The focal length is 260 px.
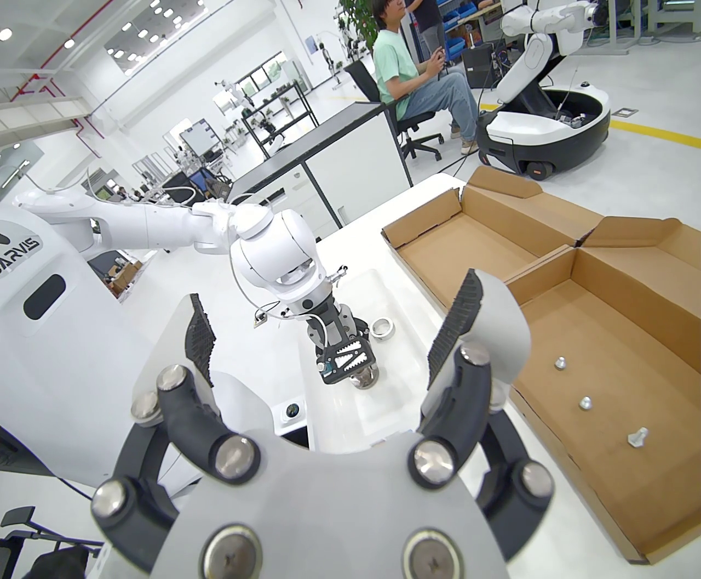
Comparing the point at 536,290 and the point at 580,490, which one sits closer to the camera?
the point at 580,490

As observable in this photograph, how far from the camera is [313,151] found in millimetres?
973

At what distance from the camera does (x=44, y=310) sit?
0.942 ft

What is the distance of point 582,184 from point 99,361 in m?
2.125

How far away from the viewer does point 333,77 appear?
16.123ft

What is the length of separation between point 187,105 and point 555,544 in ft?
21.898

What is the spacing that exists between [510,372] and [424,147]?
2695 millimetres

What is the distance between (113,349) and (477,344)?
464 mm

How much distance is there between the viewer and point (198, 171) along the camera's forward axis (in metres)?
3.906

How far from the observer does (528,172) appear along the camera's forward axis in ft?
5.235

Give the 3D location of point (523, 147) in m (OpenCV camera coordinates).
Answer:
(1.108, -0.776, 1.471)

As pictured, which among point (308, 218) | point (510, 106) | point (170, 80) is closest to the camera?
point (308, 218)

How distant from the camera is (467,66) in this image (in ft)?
9.674

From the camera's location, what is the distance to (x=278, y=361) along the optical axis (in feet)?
5.108

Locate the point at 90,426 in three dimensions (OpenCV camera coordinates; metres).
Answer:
(-0.319, 0.191, 0.326)

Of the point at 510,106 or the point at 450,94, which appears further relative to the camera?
the point at 450,94

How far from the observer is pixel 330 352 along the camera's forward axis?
0.328 m
